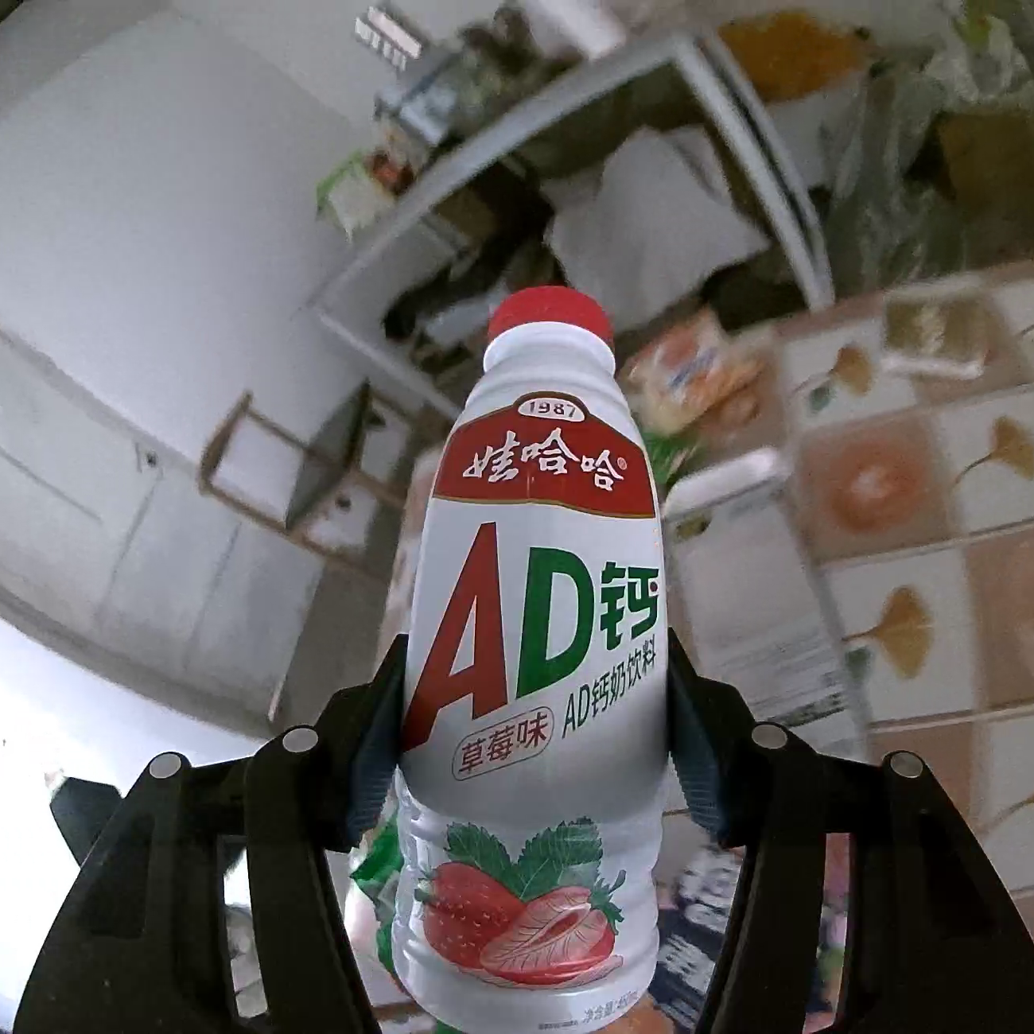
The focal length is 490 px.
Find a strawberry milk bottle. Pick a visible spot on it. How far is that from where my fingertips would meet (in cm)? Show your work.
Where the fingertips would meet: at (542, 658), depth: about 12.9 cm
Strawberry milk bottle: at (534, 637), depth: about 8.5 cm
Forward = object depth - fingertip depth = 8.5 - 12.9 = -4.4 cm
Right of the fingertips: about -0.2 cm
Down from the fingertips: about -1.6 cm
Total distance = sqrt(forward^2 + right^2 + down^2) = sqrt((-4.4)^2 + (-0.2)^2 + (-1.6)^2) = 4.7 cm
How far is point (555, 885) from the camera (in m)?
0.07
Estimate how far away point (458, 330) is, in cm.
124.1
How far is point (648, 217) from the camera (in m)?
1.07
